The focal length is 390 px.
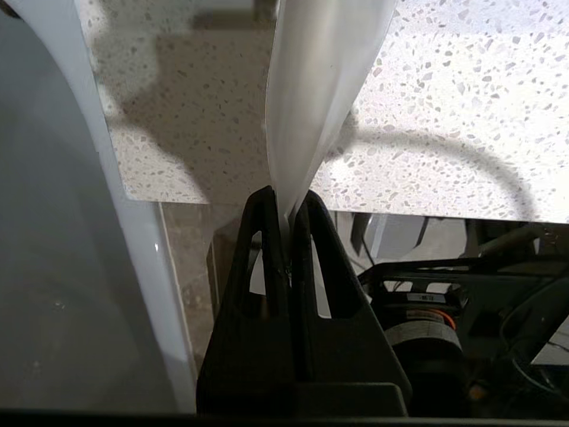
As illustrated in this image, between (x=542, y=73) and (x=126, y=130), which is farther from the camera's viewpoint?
(x=126, y=130)

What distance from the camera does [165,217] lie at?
0.628 metres

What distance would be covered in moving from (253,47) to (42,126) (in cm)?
79.9

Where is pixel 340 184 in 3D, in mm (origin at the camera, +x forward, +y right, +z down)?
(260, 36, -19)

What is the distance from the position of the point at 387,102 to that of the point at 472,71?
4.4 centimetres

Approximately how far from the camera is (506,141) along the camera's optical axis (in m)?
0.238

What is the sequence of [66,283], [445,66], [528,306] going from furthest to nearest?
1. [66,283]
2. [528,306]
3. [445,66]

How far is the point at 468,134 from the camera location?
237mm

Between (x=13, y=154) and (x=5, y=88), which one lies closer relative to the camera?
(x=5, y=88)

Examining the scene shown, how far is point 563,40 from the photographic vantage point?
0.203m

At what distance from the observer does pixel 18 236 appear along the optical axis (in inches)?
39.39

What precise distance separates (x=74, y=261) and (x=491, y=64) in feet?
3.674

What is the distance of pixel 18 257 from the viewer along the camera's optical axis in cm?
104.5

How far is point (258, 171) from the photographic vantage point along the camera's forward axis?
0.258 meters

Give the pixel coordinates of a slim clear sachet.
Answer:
(316, 89)

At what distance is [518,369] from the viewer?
49.0 centimetres

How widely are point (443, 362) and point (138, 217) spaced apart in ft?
1.518

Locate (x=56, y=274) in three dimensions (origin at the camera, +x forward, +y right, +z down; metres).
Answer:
(1.085, -0.677, 0.180)
